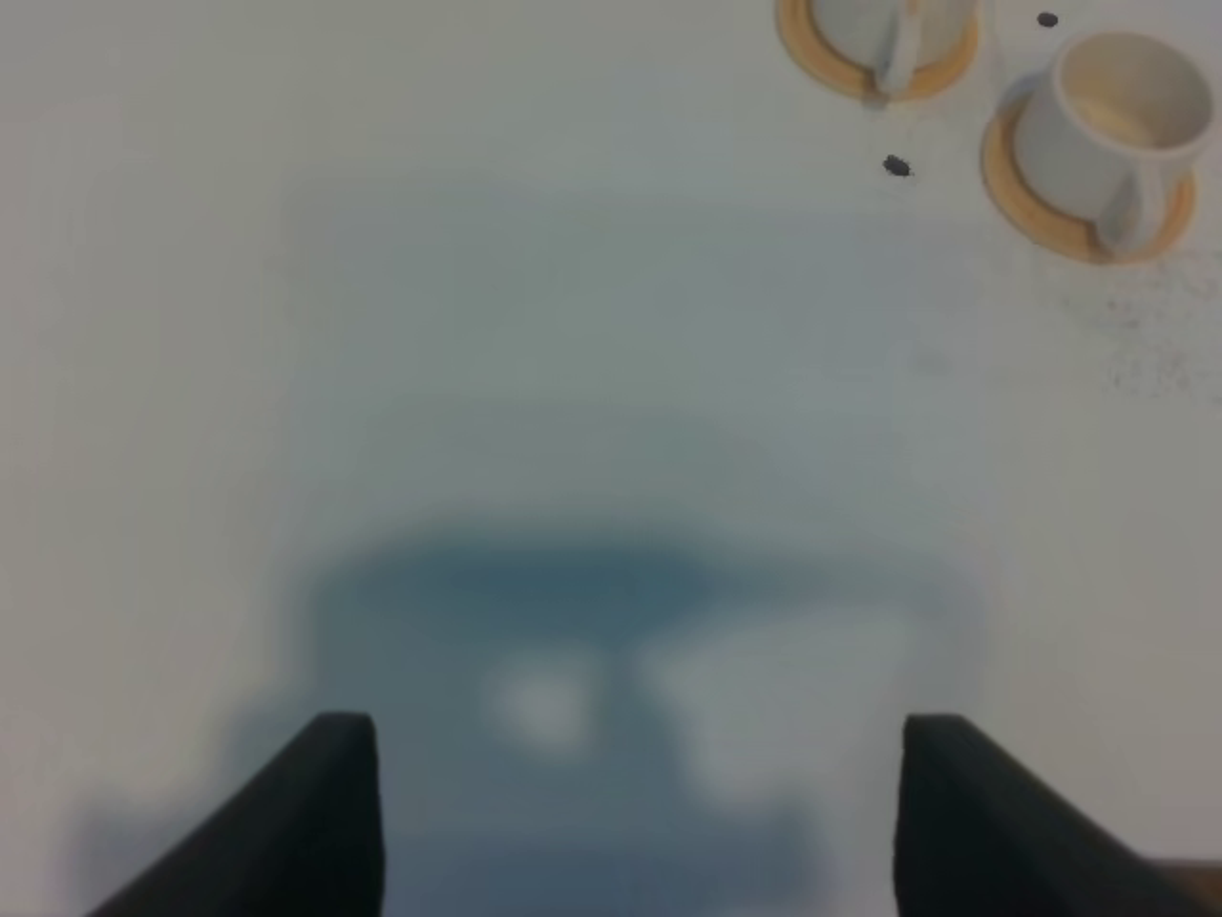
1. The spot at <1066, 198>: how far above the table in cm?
Approximately 1.6 cm
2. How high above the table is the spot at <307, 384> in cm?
Approximately 0.0 cm
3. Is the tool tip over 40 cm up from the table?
No
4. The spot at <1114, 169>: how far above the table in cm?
Approximately 3.7 cm
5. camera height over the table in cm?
Approximately 32.8 cm
